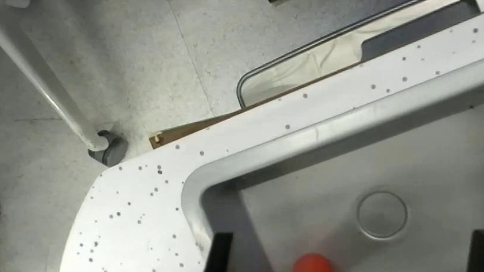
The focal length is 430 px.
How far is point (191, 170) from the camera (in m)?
0.293
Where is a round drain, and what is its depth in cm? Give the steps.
Position in the image: (381, 211)
Edge pixels: (357, 215), (406, 215)
Size in the image = 406 − 357 = 49 px
Actual size ≈ 3.8 cm
Distance from the camera = focal length × actual size / size in the image = 430 × 3.8 / 49 = 33.3 cm
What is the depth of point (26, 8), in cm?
86.1
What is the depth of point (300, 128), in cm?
26.9
